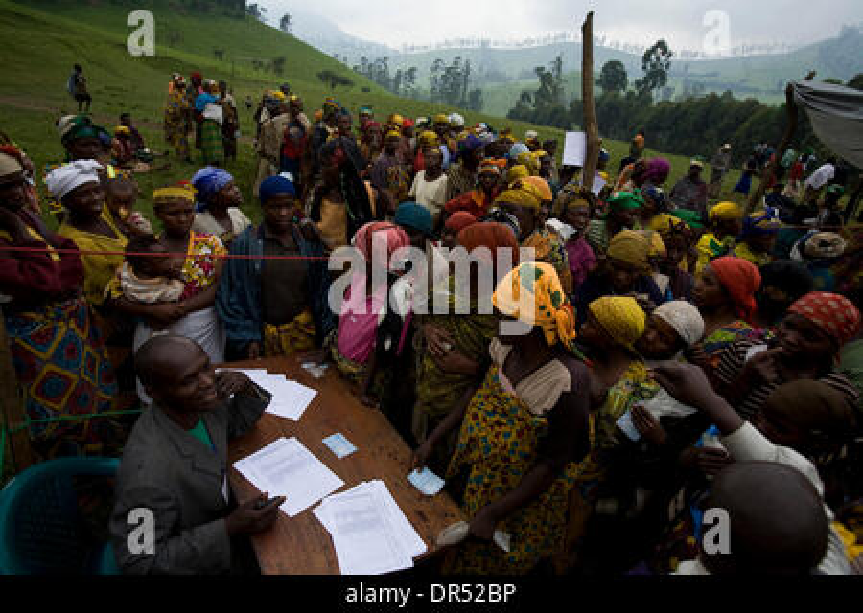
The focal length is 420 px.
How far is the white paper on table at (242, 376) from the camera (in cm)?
266.6
